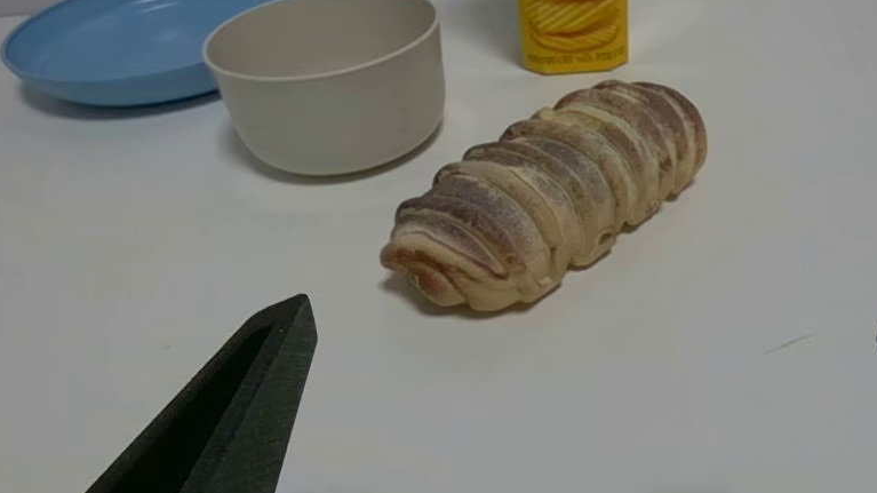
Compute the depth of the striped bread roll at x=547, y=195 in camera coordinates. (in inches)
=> about 10.6 in
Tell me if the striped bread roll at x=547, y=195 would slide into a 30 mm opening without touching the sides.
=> no
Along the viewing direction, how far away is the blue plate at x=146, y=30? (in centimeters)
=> about 52.8 cm
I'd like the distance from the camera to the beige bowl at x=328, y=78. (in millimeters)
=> about 315 mm
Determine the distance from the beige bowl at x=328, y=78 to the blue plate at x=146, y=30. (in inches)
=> about 12.1 in
